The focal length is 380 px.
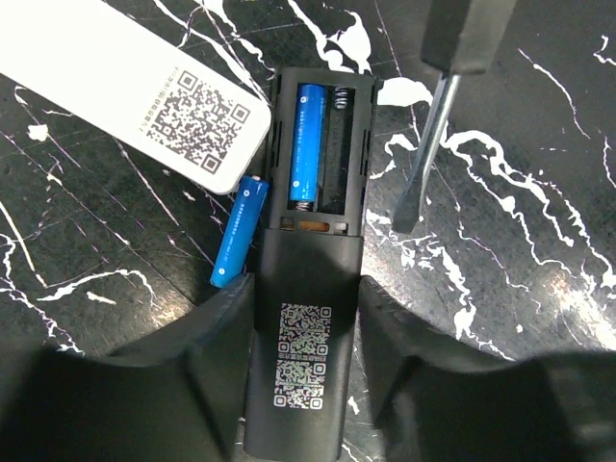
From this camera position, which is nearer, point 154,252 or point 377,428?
point 377,428

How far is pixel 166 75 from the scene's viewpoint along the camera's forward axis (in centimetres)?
12.3

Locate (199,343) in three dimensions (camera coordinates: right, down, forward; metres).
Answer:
(-0.023, 0.023, 0.079)

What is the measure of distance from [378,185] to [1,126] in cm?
14.3

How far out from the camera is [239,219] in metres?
0.142

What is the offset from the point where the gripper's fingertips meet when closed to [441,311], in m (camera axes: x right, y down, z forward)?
(0.062, 0.015, 0.020)

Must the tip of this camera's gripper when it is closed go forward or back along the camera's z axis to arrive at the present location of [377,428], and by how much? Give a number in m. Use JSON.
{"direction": "back", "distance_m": 0.045}

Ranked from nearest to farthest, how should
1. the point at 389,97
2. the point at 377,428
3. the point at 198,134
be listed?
1. the point at 377,428
2. the point at 198,134
3. the point at 389,97

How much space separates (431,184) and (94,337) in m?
0.151

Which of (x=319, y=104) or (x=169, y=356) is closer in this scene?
(x=169, y=356)

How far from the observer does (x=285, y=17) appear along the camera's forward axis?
0.146 m

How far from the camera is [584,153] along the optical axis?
0.175 m

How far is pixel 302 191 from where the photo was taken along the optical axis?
138 millimetres

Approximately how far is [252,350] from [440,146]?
4.51 inches

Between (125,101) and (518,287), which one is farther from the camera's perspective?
(518,287)

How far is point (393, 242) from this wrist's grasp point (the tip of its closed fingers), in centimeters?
4.3

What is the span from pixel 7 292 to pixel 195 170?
0.282 ft

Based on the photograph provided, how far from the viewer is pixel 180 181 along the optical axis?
14.5cm

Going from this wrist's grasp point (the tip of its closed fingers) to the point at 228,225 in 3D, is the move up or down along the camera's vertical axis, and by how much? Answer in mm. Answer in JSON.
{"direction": "up", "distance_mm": 23}

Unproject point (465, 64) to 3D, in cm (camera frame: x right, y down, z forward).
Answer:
(2.6, -2.8, 6.1)

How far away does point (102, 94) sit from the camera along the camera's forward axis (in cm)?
11.9

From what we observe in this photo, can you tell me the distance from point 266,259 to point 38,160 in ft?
0.298

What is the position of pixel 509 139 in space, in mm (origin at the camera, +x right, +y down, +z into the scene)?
(90, -43, 167)

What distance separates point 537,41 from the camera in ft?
0.542

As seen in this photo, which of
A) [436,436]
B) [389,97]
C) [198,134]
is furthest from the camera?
[389,97]

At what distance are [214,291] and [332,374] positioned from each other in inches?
2.23

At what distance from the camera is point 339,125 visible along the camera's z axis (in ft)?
0.469
